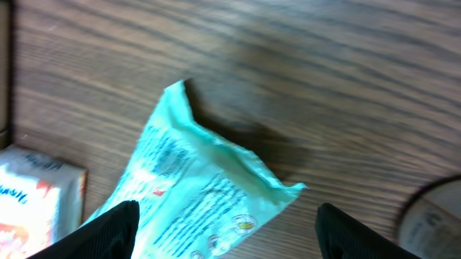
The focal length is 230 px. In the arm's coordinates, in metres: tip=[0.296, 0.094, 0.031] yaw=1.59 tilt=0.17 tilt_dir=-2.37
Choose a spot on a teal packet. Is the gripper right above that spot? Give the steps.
Teal packet: at (207, 191)
Where the gripper would land: (231, 195)
Gap right in the image: about -0.012 m
Gap up in the image: about 0.001 m
Image right, in the arm's axes = (cos(yaw), sin(yaw)) = (cos(1.59), sin(1.59)) = (-0.019, 1.000)
Image up, in the arm's axes = (-sin(yaw), cos(yaw)) = (-1.000, -0.019)
Move = gap right * image right + gap up * image up = -0.012 * (-0.019, 1.000) + 0.001 * (-1.000, -0.019) = (-0.001, -0.012) m
New position = tip + move = (0.296, 0.094) + (-0.001, -0.012) = (0.295, 0.082) m
Length of the move = sqrt((-0.001)^2 + (-0.012)^2) = 0.012 m
Lined up (within 0.02 m)? 0.012 < 0.02, so yes
